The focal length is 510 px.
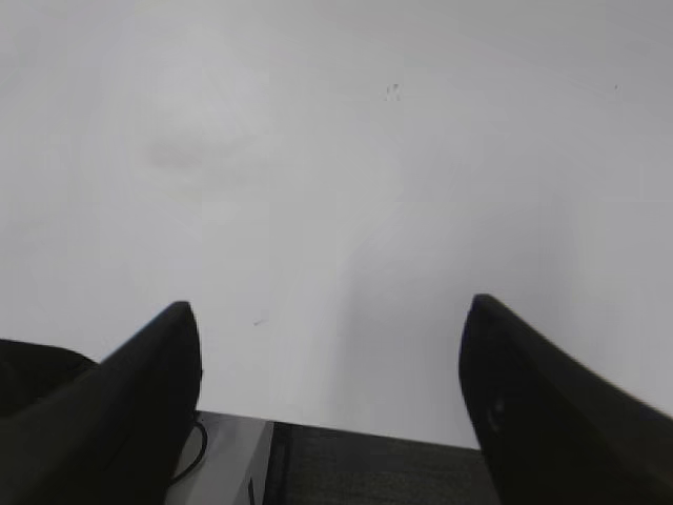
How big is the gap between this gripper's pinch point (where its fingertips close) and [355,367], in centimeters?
16.7

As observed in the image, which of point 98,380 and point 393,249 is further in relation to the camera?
point 393,249

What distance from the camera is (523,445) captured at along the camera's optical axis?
0.297ft

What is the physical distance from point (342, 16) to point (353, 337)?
0.167 metres

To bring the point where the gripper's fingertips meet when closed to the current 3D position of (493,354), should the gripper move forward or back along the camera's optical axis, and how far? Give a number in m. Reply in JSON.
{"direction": "back", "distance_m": 0.019}

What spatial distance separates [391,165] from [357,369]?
0.366ft

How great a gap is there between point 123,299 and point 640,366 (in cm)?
27.9

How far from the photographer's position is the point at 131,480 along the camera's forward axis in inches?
3.26

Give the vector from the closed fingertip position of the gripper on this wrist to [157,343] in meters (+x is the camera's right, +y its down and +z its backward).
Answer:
(-0.032, -0.005, 0.025)

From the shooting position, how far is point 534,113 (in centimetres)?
26.6

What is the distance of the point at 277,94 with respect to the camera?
266 millimetres

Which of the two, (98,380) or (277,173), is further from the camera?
(277,173)

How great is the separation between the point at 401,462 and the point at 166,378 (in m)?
1.064

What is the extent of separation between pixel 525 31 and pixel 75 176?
24.2cm

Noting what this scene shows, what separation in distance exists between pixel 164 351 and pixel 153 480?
2.2cm

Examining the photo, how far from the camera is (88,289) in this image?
0.277m

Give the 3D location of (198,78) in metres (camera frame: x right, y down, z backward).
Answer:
(-0.072, -0.079, -0.265)

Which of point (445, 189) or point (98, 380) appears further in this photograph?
point (445, 189)

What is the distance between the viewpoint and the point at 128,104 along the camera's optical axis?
26.7 centimetres

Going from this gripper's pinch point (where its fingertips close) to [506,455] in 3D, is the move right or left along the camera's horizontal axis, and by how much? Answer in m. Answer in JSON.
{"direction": "right", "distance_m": 0.033}

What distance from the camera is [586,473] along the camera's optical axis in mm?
69

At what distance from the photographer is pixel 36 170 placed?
0.271 metres

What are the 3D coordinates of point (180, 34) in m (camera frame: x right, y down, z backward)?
(-0.080, -0.101, -0.263)

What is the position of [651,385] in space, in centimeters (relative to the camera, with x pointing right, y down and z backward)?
(16.8, 8.2, -28.0)

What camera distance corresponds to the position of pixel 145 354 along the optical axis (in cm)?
9.2
